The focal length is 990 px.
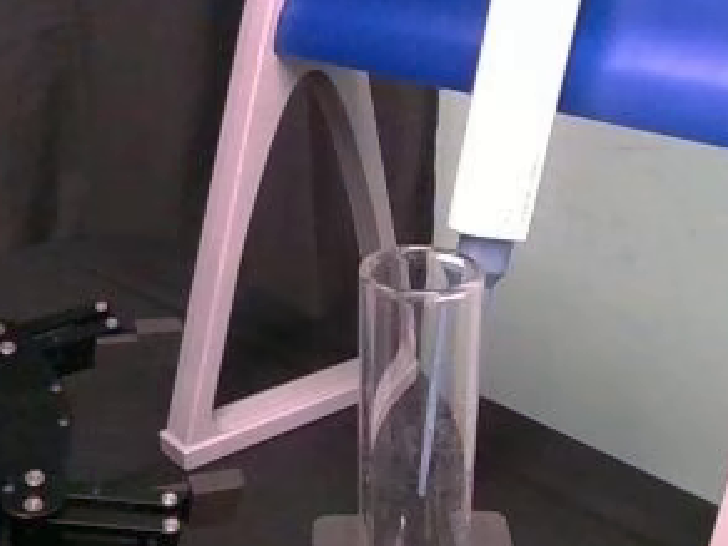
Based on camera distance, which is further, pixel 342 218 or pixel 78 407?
pixel 342 218

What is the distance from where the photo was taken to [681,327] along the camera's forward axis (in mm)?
814

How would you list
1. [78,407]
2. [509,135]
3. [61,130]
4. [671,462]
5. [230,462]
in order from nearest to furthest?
[509,135] → [230,462] → [78,407] → [61,130] → [671,462]

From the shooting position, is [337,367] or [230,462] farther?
[337,367]

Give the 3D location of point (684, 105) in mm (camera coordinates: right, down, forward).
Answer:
(102, -53, 313)

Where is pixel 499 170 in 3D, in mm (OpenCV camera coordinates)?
(45, -35, 330)

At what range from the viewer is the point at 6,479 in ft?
0.996

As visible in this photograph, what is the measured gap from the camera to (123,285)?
0.723 m

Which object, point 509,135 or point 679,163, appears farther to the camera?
point 679,163

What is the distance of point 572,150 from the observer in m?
0.840

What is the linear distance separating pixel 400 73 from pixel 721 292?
1.549 ft

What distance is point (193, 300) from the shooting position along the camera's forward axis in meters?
0.494

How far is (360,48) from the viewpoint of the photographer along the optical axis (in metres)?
0.417

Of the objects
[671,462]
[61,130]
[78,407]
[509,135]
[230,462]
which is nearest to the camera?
[509,135]

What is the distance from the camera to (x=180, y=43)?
78.3cm

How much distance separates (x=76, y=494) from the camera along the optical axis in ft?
1.017

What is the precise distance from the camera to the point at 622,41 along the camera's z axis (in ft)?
1.077

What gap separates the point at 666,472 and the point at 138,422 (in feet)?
1.682

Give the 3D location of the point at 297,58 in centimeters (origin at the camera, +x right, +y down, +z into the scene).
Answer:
(-3.2, -10.4, 46.9)

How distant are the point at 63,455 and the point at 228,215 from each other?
183 millimetres

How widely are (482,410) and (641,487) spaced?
3.92 inches

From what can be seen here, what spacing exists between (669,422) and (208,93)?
18.88 inches

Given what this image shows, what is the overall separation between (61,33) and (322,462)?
413 millimetres
